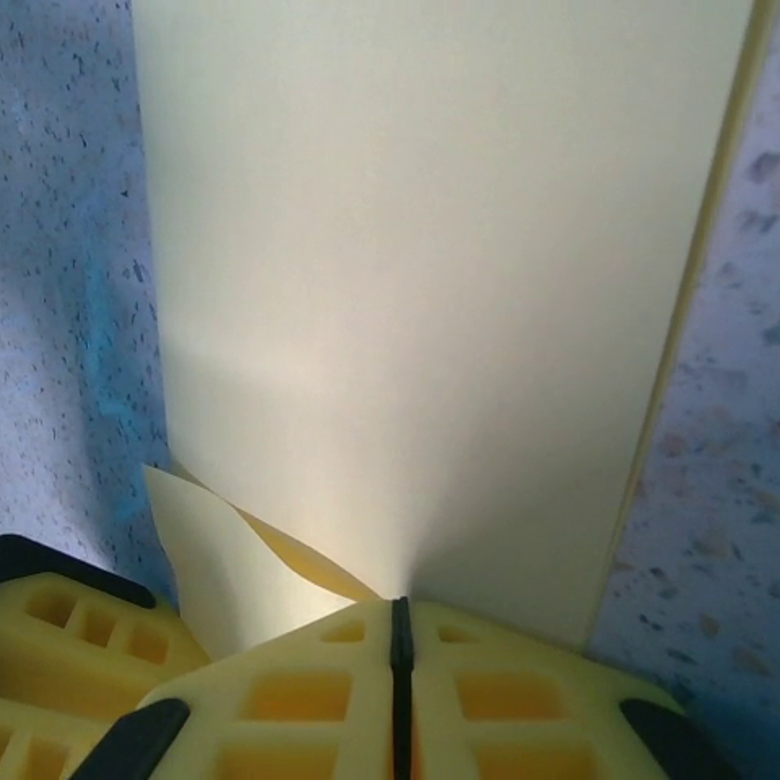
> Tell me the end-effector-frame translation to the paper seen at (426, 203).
right 0.2 centimeters / up 5.9 centimeters / forward 1.0 centimeters
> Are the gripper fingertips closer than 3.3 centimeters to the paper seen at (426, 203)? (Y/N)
N
